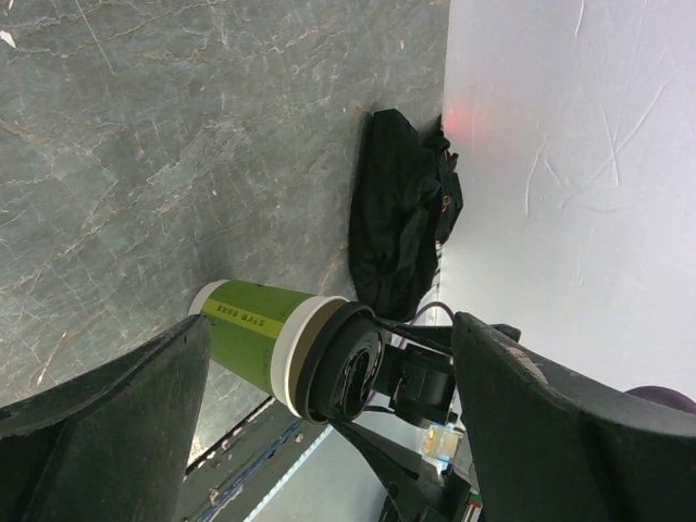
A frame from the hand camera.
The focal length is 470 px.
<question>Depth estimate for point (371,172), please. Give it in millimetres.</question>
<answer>520 mm</answer>
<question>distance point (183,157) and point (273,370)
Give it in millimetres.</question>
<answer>158 mm</answer>
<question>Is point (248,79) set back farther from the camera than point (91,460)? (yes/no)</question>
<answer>yes</answer>
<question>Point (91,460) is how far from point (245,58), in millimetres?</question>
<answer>336 mm</answer>
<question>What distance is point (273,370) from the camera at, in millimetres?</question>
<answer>304 mm</answer>
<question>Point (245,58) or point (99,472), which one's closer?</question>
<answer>point (99,472)</answer>
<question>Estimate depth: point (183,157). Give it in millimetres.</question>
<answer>323 mm</answer>
